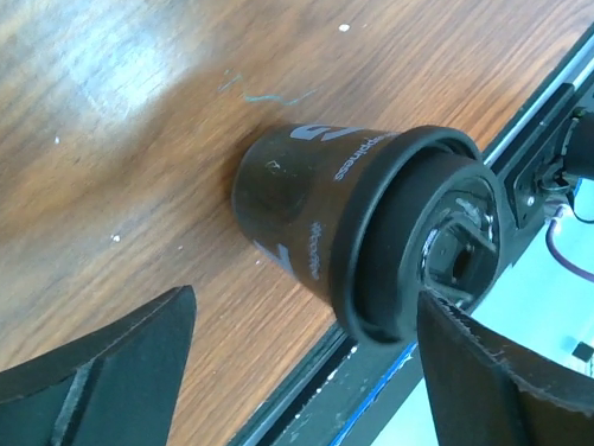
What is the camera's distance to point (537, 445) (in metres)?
0.063

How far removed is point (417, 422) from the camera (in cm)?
44.2

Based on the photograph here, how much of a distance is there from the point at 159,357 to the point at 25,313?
10.0cm

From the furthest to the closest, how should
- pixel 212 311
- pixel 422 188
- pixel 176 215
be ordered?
pixel 212 311, pixel 176 215, pixel 422 188

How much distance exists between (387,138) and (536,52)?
11.20 inches

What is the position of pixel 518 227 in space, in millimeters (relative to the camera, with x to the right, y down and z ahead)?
(214, 4, 431)

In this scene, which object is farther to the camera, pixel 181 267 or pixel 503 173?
pixel 503 173

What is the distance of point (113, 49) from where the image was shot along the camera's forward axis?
0.567 feet

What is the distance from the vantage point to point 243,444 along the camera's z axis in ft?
0.987

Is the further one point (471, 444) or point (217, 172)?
point (217, 172)

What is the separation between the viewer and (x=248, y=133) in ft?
0.725

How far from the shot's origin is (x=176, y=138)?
20.0 centimetres

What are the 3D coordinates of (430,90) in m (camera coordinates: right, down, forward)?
(0.088, -0.086, 0.295)

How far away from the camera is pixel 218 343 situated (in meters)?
0.256

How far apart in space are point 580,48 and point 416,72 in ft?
0.800

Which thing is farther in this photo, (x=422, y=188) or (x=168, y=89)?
(x=168, y=89)

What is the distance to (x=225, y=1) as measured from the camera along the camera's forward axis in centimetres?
19.2

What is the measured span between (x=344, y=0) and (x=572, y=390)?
213mm

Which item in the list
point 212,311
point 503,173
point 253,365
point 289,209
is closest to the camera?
point 289,209

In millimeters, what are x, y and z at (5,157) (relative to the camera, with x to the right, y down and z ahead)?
(-100, -23, 165)

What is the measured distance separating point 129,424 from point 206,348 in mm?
154

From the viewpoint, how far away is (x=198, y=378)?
256 mm

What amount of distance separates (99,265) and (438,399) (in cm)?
14.8
